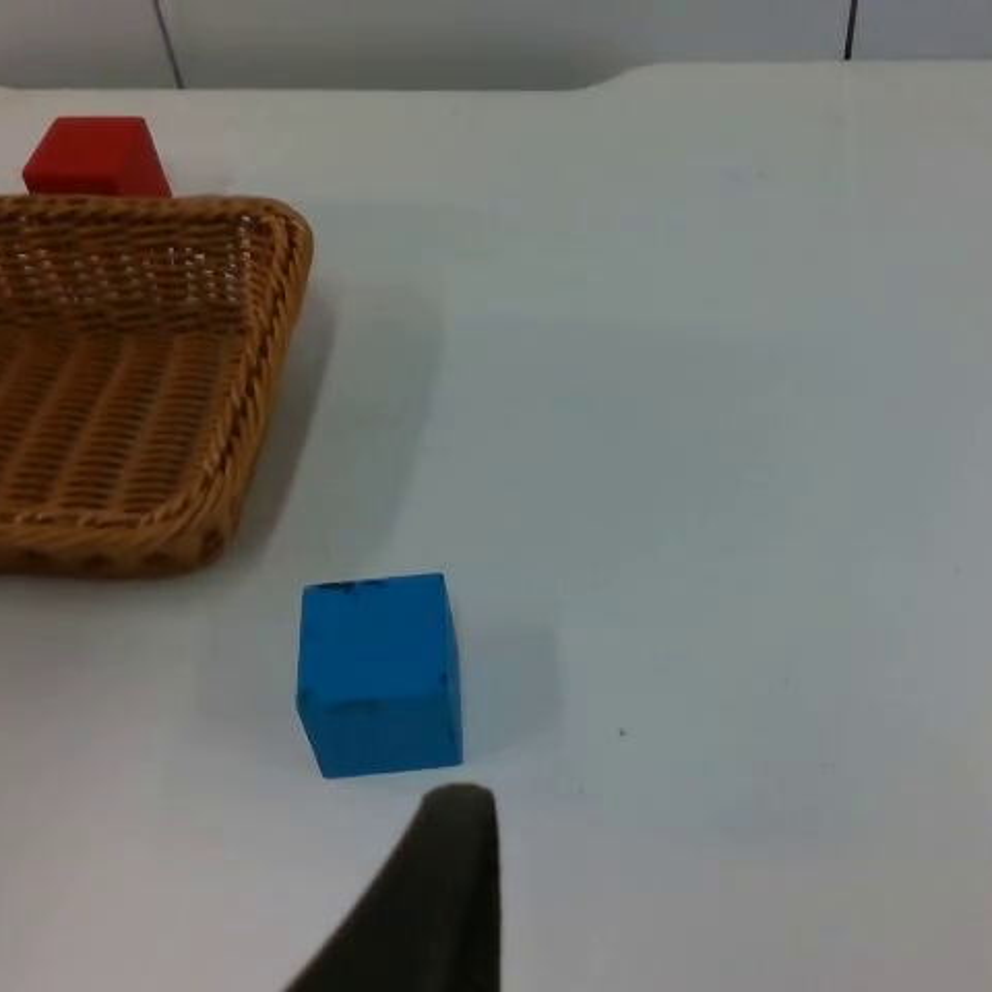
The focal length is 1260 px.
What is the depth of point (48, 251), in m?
0.570
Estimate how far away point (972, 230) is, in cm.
61.3
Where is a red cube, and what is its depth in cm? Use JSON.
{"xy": [102, 156], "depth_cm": 62.0}
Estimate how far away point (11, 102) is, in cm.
75.3
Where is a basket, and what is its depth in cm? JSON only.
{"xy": [91, 342], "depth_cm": 58.1}
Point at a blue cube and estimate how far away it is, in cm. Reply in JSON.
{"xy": [377, 670], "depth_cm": 40.4}
